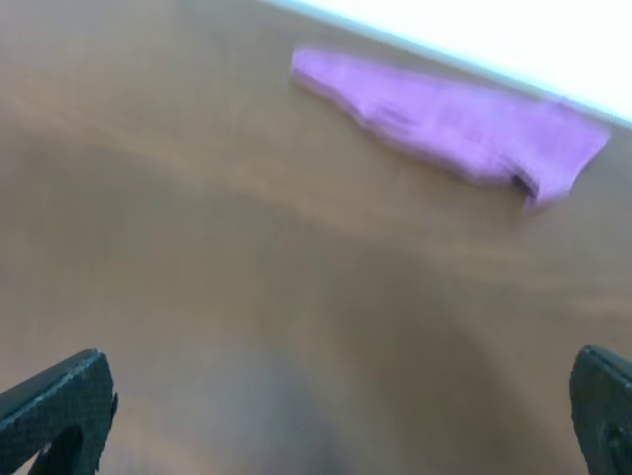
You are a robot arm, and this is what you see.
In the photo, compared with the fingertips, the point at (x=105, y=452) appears lower.
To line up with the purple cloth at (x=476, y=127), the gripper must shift right.
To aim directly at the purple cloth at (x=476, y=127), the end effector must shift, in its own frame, down.
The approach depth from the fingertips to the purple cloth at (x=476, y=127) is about 392 mm.
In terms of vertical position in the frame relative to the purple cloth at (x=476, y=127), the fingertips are further down.
